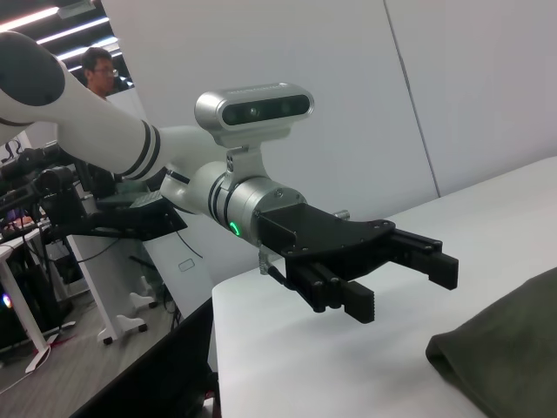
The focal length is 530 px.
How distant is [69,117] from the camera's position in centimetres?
50.0

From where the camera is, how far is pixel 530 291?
0.428 metres

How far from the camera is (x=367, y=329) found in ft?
1.595

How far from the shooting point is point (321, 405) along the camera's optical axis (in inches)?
15.50

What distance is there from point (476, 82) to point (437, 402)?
0.637 m

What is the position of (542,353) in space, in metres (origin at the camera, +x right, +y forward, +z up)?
(0.173, 0.356, -0.096)

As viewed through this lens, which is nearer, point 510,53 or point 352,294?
point 352,294

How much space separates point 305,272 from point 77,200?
4.053 feet

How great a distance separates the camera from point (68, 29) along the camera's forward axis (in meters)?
5.484

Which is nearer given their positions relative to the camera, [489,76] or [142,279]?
[489,76]

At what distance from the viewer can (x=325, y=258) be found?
1.300 feet

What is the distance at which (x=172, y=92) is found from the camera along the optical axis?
0.761m

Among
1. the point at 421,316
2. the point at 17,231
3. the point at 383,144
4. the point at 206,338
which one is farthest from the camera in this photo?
the point at 17,231

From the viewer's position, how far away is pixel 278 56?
2.566 feet

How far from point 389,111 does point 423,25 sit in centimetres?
13.9

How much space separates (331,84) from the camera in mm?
805

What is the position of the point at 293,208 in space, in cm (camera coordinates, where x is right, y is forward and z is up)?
(1.0, 50.5, 0.2)

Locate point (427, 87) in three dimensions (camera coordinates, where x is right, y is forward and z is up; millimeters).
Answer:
(227, 838, 195)

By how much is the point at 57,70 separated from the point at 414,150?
0.557 meters

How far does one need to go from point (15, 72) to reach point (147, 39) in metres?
0.329

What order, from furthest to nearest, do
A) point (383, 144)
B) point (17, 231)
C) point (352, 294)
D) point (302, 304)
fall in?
point (17, 231) → point (383, 144) → point (302, 304) → point (352, 294)

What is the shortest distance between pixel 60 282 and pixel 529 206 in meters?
4.534

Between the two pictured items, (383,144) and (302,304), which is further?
(383,144)
